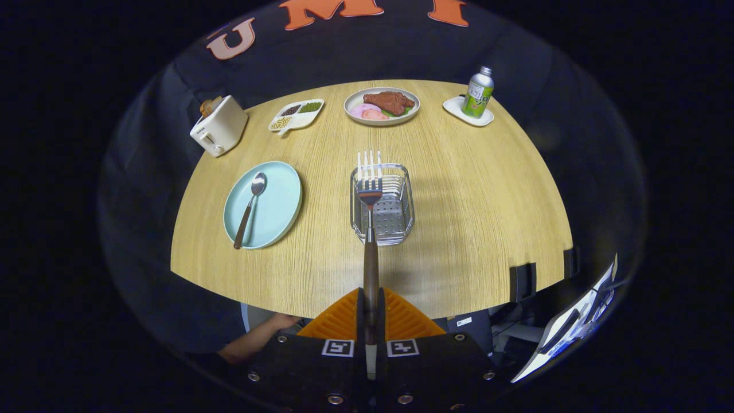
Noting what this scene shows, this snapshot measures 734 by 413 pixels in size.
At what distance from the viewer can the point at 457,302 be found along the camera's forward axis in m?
0.259

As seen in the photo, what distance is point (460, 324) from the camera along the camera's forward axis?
1.669 feet

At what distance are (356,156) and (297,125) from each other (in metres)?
0.237

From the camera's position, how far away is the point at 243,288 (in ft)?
0.975

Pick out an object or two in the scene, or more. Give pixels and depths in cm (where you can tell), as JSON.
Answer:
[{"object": "spoon", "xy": [250, 207], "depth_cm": 33.3}, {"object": "fork", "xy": [370, 229]}, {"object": "wooden table", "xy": [459, 201], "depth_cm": 32.6}, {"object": "white toaster", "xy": [219, 132]}, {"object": "green-labelled bottle", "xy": [478, 92], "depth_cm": 31.3}, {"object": "small white tray", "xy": [456, 108], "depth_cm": 42.4}]

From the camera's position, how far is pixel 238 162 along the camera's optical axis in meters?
0.438

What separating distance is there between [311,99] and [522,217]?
0.755m

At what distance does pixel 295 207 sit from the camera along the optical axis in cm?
31.7

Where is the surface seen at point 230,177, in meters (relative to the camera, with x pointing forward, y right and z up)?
(0.416, -0.406, 0.120)

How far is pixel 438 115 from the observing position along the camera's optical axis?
0.422 m

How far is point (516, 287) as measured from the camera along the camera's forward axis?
235mm

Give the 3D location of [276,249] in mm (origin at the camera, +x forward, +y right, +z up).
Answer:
(322, -184, -77)

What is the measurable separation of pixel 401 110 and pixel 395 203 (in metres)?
0.290

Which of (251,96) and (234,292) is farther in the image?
(251,96)

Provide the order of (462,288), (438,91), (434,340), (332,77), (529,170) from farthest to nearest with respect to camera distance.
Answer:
1. (332,77)
2. (438,91)
3. (529,170)
4. (462,288)
5. (434,340)

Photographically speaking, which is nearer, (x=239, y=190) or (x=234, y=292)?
(x=234, y=292)

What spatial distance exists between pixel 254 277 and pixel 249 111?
0.802m

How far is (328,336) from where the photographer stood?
0.252 ft
